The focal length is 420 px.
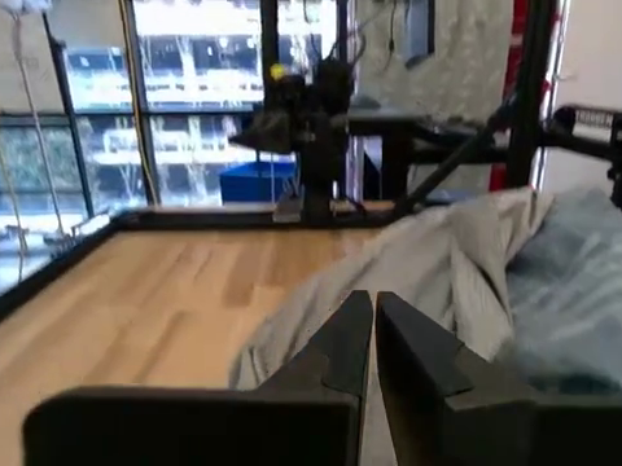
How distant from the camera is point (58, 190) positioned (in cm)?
329.8

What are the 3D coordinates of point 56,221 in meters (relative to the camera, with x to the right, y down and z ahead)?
(-1.792, -0.076, 3.044)

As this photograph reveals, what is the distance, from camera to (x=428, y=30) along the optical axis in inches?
40.18

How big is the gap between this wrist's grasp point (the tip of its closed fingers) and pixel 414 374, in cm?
4.1

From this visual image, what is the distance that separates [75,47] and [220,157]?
1228mm

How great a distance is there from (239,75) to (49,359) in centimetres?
314.8

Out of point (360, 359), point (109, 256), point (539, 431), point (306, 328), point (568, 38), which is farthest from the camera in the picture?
point (568, 38)

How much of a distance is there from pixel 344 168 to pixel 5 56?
10.476 ft

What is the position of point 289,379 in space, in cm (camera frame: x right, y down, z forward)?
(-0.3, 2.2, 6.2)

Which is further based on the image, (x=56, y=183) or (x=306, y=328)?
(x=56, y=183)

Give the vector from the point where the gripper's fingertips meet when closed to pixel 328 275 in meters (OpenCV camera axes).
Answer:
(0.002, 0.021, 0.303)

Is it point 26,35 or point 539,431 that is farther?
point 26,35

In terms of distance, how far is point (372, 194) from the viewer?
1701 mm

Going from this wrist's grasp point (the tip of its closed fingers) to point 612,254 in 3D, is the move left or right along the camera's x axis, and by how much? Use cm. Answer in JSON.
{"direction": "right", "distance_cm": 21.4}

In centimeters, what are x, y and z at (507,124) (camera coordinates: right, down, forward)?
(36.4, -20.0, 75.6)

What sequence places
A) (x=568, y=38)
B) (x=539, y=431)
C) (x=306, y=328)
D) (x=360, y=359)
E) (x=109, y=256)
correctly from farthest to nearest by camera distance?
(x=568, y=38) > (x=109, y=256) > (x=306, y=328) > (x=360, y=359) > (x=539, y=431)

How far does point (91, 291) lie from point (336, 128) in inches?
17.12

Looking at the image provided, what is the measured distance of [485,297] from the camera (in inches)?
11.44

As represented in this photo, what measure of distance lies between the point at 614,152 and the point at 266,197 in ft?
5.618

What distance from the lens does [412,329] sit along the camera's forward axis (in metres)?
0.079

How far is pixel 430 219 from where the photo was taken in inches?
15.76

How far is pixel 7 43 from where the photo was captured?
2.892 meters

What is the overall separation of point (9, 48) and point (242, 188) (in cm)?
202.4

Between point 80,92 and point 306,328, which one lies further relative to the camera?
point 80,92

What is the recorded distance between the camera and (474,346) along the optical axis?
0.257 metres

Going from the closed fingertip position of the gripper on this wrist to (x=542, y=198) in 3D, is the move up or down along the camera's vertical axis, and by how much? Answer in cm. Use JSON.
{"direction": "up", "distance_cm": 5.3}

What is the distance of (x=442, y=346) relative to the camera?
7.2 cm
